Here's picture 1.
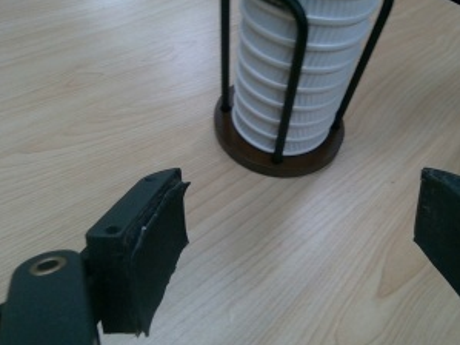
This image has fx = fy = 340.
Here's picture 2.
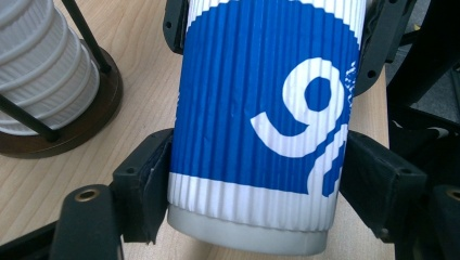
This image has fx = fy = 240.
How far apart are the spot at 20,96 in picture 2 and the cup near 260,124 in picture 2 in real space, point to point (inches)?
Roughly 5.5 in.
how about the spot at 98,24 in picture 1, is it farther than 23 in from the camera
No.
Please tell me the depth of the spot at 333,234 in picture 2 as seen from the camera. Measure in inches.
It's 6.0 in away.
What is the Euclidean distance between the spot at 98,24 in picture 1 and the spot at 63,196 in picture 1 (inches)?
They're about 8.2 in apart.
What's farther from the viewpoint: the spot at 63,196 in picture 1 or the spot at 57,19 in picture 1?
The spot at 57,19 in picture 1 is deeper.
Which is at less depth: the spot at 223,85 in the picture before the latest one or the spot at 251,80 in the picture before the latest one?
That's the spot at 251,80 in the picture before the latest one.
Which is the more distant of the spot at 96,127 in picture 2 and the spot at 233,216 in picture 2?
The more distant is the spot at 96,127 in picture 2.
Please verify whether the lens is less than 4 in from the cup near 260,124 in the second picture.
Yes.
